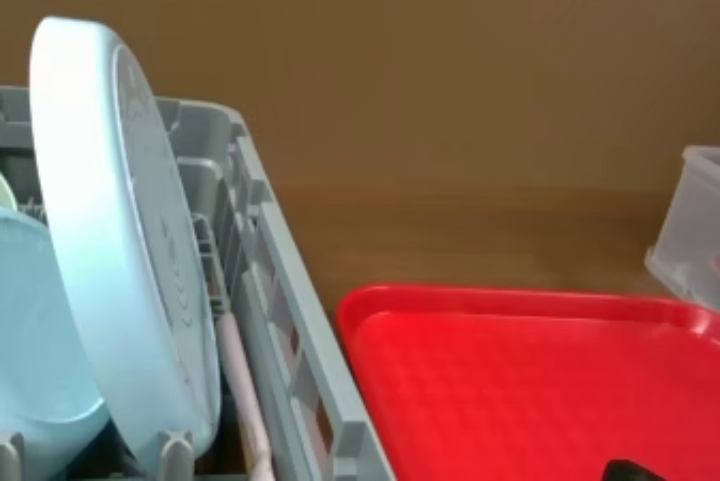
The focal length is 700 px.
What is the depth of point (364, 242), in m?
0.553
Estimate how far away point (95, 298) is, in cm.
19.9
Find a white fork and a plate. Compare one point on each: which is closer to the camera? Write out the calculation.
White fork: pixel (255, 432), depth ~ 29.9 cm
Plate: pixel (120, 229), depth ~ 20.3 cm
Comparison: 20.3 < 29.9
Closer to the camera: plate
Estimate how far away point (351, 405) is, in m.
0.229
